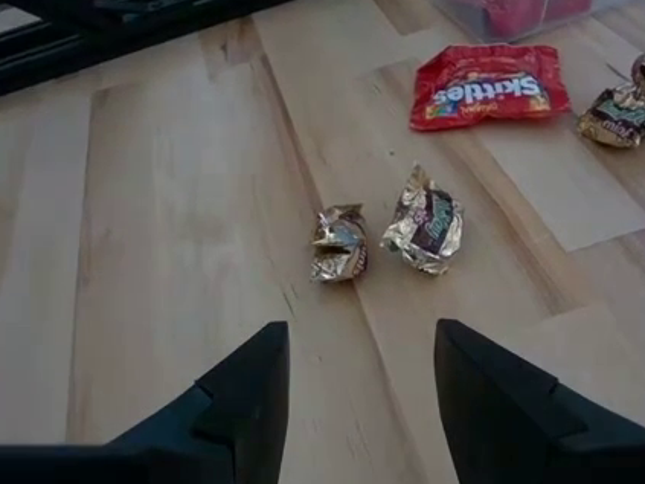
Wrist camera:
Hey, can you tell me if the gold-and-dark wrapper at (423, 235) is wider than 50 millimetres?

Nope.

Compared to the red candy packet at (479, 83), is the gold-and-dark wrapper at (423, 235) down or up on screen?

Down.

